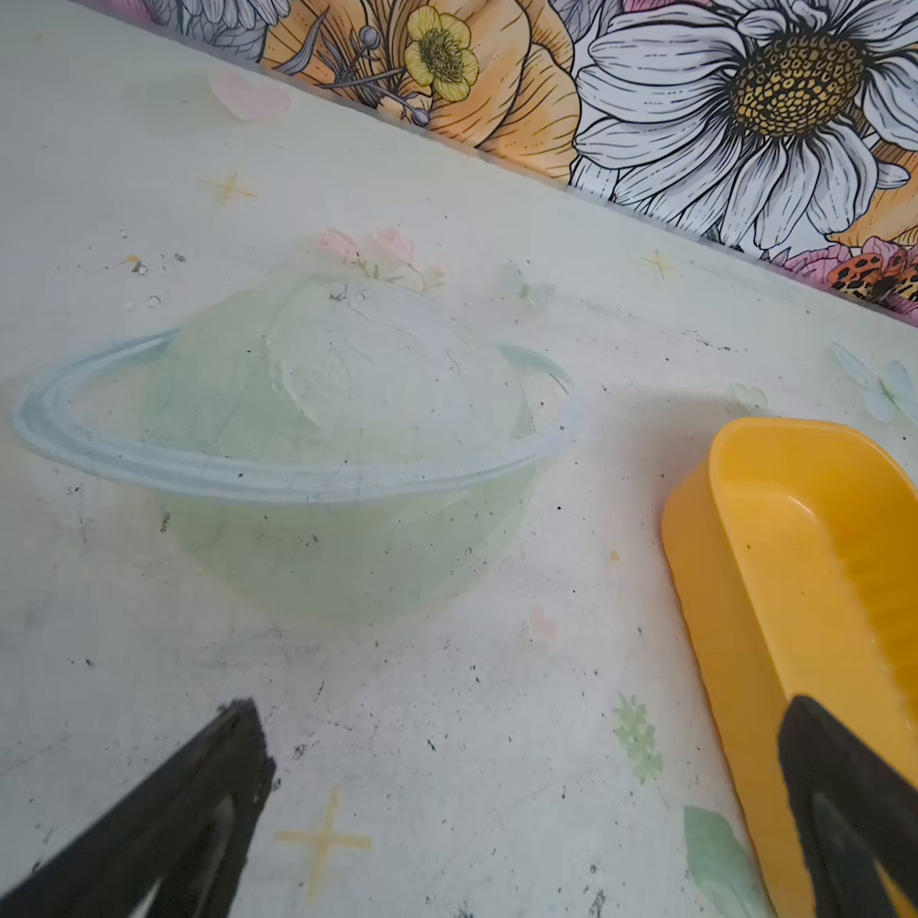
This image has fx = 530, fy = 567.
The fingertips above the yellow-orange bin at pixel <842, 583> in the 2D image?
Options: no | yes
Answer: no
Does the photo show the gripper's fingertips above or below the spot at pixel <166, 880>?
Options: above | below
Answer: above
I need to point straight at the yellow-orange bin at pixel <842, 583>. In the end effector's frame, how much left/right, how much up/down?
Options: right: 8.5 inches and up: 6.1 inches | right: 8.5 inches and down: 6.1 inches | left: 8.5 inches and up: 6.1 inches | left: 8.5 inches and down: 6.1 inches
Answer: right: 8.5 inches and down: 6.1 inches
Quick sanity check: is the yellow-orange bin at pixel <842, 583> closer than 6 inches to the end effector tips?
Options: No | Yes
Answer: No
